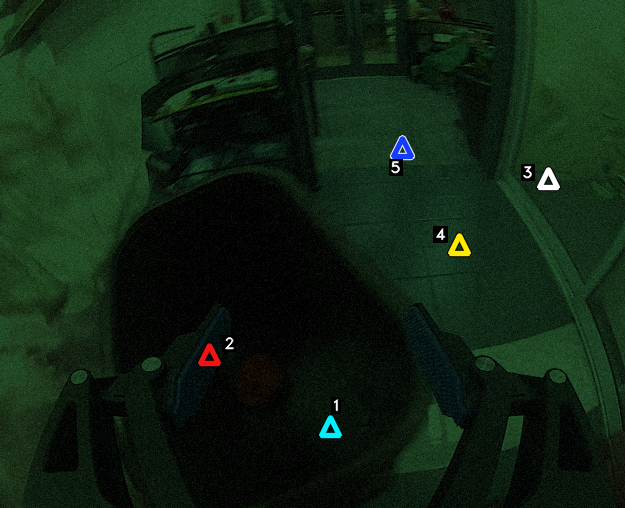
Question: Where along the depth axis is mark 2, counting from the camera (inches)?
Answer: 3

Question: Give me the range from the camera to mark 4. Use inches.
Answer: 40

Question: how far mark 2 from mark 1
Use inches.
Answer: 14

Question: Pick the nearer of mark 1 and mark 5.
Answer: mark 1

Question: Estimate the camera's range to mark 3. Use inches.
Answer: 42

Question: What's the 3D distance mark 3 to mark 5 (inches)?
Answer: 42

